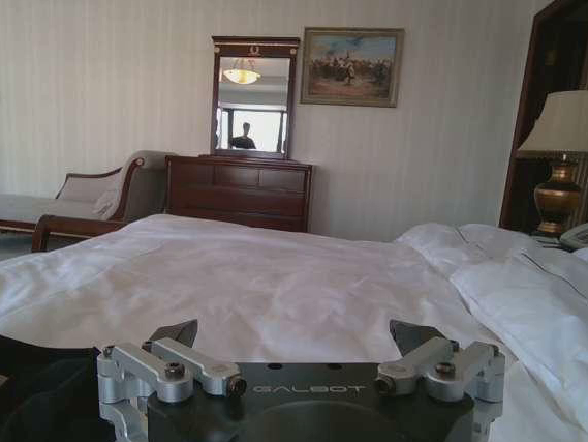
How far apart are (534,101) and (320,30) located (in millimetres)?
1733

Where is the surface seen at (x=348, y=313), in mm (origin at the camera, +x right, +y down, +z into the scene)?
(101, 172, 753)

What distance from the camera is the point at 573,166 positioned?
208.6 cm

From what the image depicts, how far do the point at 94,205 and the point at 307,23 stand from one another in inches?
92.10

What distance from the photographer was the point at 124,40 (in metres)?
3.557

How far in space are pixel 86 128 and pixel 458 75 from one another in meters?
3.286

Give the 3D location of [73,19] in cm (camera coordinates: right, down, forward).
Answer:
(-198.0, -181.5, 357.6)

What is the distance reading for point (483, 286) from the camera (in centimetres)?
85.6

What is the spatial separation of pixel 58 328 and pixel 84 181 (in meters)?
3.489

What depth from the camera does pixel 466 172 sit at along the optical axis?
339.1 cm

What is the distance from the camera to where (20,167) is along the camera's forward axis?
12.549 feet

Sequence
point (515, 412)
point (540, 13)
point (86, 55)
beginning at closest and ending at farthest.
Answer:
1. point (515, 412)
2. point (540, 13)
3. point (86, 55)

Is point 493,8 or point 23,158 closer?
point 493,8

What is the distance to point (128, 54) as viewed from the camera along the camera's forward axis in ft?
11.721

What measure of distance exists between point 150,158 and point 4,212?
52.41 inches

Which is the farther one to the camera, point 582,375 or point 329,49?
point 329,49

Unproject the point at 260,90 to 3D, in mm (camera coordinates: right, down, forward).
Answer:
(-285, -1103, 3451)

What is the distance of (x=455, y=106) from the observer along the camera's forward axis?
3335mm

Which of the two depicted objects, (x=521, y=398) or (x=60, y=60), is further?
(x=60, y=60)

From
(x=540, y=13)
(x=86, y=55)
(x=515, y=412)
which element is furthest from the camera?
(x=86, y=55)

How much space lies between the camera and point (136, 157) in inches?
115.72

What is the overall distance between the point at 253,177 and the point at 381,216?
1176 millimetres

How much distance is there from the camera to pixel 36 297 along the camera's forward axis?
0.700m
